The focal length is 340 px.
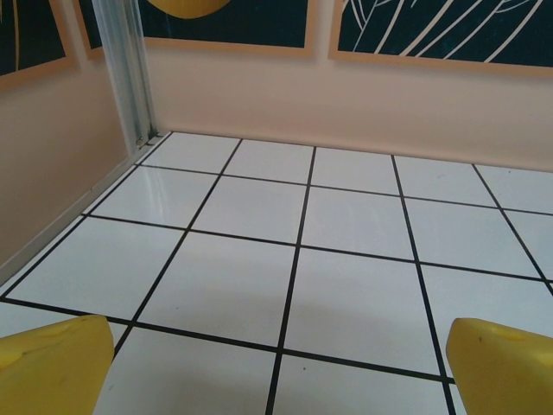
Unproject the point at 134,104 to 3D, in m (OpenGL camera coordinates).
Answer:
(-0.192, 0.144, -0.465)

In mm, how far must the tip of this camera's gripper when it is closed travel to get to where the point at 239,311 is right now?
152

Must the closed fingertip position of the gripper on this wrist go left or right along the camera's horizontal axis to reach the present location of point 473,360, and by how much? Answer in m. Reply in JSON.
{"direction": "right", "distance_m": 0.047}

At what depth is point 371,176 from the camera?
15.59 inches

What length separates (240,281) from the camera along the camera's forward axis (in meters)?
0.261

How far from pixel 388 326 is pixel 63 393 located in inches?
8.07

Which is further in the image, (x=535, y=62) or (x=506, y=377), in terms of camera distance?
(x=535, y=62)

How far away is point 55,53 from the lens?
0.350m

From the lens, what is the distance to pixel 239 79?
460 millimetres

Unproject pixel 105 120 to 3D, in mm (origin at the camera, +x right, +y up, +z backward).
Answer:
(-214, 112, -429)

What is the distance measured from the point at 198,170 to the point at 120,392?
252 millimetres

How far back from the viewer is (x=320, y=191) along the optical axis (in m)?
0.367

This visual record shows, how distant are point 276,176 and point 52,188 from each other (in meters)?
0.234

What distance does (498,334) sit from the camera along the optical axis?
78mm

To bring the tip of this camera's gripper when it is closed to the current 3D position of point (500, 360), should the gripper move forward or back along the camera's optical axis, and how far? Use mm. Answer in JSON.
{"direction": "back", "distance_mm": 21}

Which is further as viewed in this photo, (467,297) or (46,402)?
(467,297)

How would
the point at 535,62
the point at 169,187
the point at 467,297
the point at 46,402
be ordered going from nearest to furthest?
the point at 46,402 < the point at 467,297 < the point at 169,187 < the point at 535,62

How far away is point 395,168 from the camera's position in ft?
1.364

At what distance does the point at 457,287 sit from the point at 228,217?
203mm

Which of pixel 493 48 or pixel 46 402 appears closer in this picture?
pixel 46 402

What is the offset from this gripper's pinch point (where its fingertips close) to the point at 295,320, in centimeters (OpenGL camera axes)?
(1.2, -4.2, -14.0)

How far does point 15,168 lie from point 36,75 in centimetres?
9.4

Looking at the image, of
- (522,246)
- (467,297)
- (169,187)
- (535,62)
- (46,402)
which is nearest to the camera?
(46,402)

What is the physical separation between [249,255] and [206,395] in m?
0.116

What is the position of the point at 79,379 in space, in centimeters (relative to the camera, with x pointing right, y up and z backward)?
(-4.6, -4.0, -8.0)

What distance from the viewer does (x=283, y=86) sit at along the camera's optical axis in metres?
0.454

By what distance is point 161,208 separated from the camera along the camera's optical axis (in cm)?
33.3
